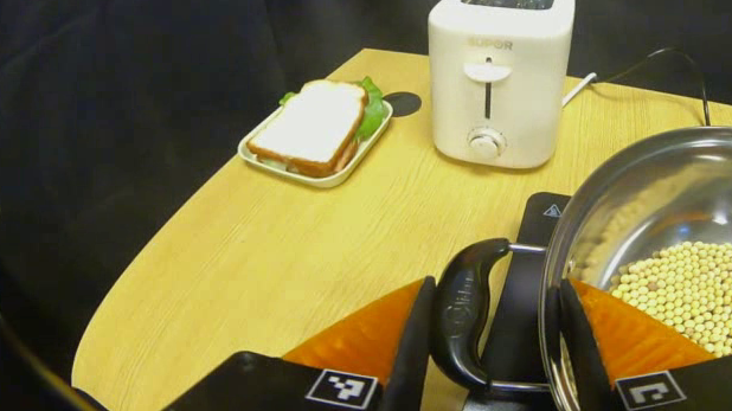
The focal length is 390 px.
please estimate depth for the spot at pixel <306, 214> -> Approx. 33.8 cm
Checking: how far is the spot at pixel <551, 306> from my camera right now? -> Approx. 12.3 cm
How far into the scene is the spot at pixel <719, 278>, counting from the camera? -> Approx. 15.6 cm
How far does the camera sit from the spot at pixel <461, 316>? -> Approx. 12.6 cm
